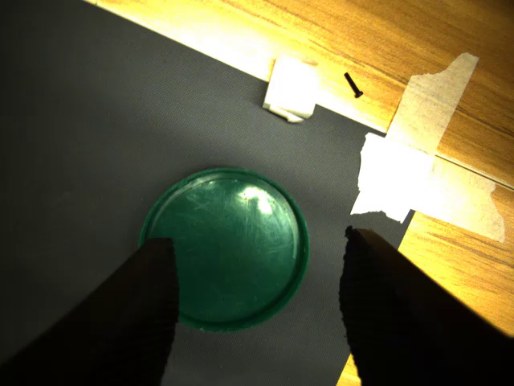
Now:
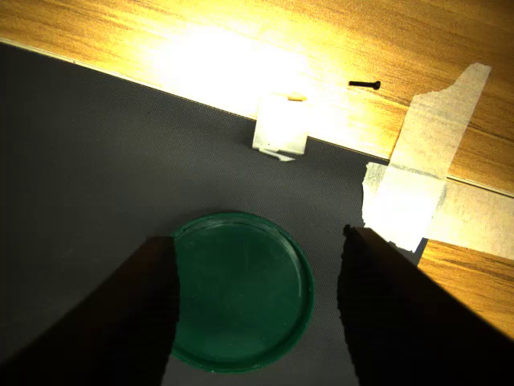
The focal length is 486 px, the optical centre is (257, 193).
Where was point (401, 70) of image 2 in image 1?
[402, 51]
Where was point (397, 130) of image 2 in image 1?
[394, 106]
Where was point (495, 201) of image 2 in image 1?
[475, 181]
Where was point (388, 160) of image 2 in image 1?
[385, 133]
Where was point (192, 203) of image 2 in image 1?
[198, 155]
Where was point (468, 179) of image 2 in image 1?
[453, 158]
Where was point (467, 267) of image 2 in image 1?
[447, 241]
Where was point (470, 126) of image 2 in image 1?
[457, 109]
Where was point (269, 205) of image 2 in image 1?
[272, 165]
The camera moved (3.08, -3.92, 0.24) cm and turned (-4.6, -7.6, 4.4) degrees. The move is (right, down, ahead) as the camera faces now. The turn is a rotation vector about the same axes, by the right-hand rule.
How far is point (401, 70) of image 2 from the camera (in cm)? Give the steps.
Same point in image 1: (402, 51)
Lens distortion: small
Without the rotation = (402, 51) rotated by (4.6, 7.6, -4.4) degrees = (467, -15)
Parallax in y = -15 − 70 = -85 px
Pixels from centre = -15 − 193 = -208 px
Depth = (focal length × move down − pixels from centre × move ahead) ÷ parallax = (486 × (-3.92) − (-208) × 0.24) ÷ (-85) = (-1905.12 − (-49.92)) ÷ (-85) = -1855.2 ÷ (-85) = 21.8 cm
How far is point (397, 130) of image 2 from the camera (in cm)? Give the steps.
Same point in image 1: (394, 106)
Lens distortion: small
Without the rotation = (394, 106) rotated by (4.6, 7.6, -4.4) degrees = (461, 46)
Parallax in y = 46 − 130 = -84 px
Pixels from centre = 46 − 193 = -147 px
Depth = (focal length × move down − pixels from centre × move ahead) ÷ parallax = (486 × (-3.92) − (-147) × 0.24) ÷ (-84) = (-1905.12 − (-35.28)) ÷ (-84) = -1869.84 ÷ (-84) = 22.3 cm
